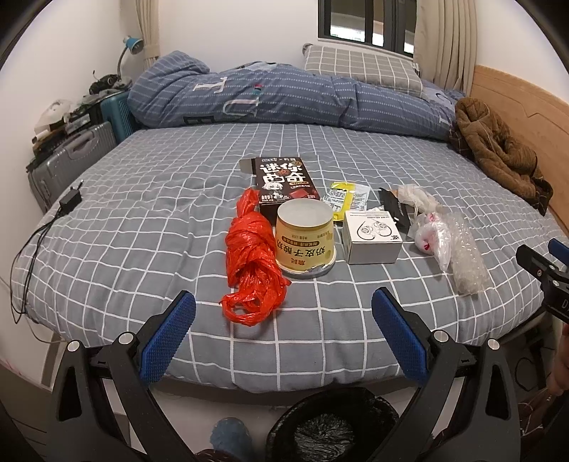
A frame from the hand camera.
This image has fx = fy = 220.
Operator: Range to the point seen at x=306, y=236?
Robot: 23 centimetres
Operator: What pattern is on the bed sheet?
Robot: A grid of light lines
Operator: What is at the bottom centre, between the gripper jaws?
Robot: It is a black bin, seen from above.
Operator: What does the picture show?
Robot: A robot's black gripper jaws with blue pads face a bed with a grey checked sheet, on which a red plastic bag, a round container, boxes and other packages are laid out.
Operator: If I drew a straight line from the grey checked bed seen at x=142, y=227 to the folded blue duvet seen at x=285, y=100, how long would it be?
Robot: 70 centimetres
